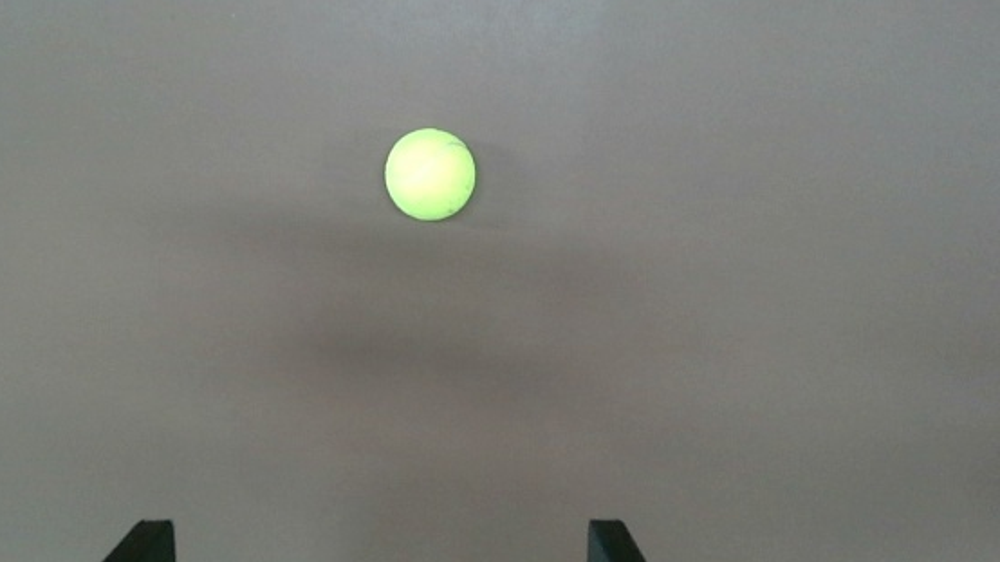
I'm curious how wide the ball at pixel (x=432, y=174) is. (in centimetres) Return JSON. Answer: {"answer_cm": 6.5}
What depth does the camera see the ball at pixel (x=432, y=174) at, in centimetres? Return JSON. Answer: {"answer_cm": 49.6}
